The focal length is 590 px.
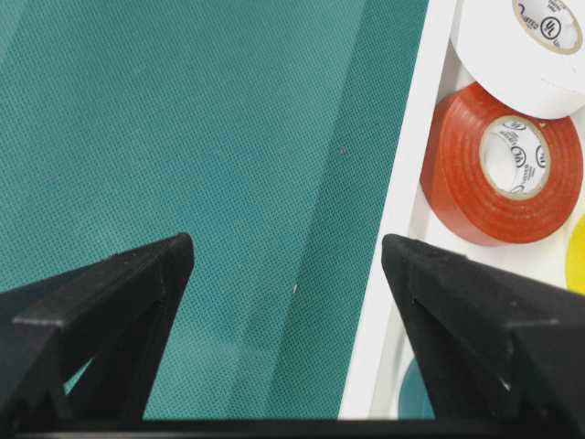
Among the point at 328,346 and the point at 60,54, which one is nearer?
the point at 60,54

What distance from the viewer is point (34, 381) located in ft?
0.26

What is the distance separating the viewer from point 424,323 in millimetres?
130

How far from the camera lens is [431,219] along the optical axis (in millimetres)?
258

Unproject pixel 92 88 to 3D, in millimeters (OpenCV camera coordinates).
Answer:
(-72, -52, 219)

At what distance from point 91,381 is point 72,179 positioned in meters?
0.11

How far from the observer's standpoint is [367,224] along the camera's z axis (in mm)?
252

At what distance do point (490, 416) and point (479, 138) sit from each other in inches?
6.11

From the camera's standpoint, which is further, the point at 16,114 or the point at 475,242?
the point at 475,242

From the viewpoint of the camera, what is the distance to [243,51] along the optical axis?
240mm

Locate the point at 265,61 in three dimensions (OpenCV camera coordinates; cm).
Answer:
(-0.9, -6.8, 24.3)

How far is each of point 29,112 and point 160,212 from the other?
58mm

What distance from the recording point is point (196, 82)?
0.763 feet

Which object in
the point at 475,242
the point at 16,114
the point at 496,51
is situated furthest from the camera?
the point at 475,242

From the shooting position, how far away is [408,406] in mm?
236

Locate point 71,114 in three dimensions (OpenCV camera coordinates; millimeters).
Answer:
(-78, -41, 216)

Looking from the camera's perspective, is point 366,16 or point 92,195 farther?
point 366,16

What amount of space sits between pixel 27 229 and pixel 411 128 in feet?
0.46

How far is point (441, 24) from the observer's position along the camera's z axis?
0.22 m

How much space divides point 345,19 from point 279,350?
0.14 m

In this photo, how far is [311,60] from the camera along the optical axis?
250 millimetres

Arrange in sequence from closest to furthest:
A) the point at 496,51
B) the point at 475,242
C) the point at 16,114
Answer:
the point at 16,114
the point at 496,51
the point at 475,242

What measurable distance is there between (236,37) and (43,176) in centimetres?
9.3
